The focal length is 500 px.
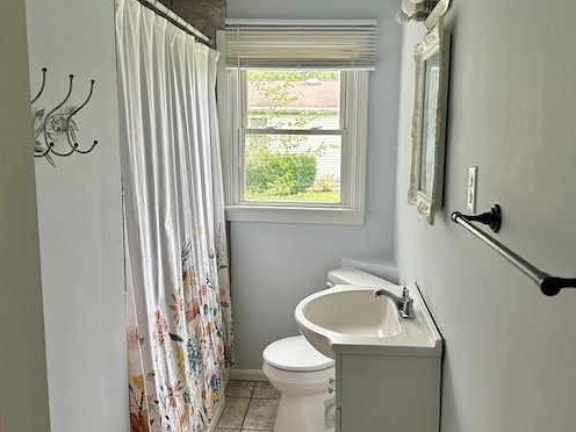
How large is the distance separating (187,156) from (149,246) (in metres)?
0.61

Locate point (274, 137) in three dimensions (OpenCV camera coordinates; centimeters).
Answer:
(-8, -48, 304)

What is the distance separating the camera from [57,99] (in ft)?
4.22

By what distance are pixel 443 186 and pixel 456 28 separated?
1.60 ft

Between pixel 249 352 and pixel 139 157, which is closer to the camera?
pixel 139 157

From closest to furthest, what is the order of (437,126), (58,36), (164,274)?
(58,36) < (437,126) < (164,274)

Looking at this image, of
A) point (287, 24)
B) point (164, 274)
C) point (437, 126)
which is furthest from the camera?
point (287, 24)

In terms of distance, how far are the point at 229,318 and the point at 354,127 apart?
53.9 inches

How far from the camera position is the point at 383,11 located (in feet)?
9.20

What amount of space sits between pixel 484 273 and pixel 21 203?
94 centimetres

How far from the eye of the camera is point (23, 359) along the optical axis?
0.73m

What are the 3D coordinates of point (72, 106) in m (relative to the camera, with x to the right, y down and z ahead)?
(-0.58, -0.29, 1.35)

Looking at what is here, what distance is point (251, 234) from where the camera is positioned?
3.11 m

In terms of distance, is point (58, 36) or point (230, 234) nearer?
point (58, 36)

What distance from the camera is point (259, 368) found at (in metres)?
3.24

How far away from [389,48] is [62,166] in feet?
6.85

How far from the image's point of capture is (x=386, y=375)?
1.67 m

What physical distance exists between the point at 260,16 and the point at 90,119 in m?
1.75

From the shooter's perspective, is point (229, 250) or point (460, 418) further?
point (229, 250)

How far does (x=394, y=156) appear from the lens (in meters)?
2.93

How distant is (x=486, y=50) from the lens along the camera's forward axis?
116 centimetres

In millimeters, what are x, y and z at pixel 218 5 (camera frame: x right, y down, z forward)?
(-398, -1218, 2871)

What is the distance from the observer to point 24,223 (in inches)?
28.4
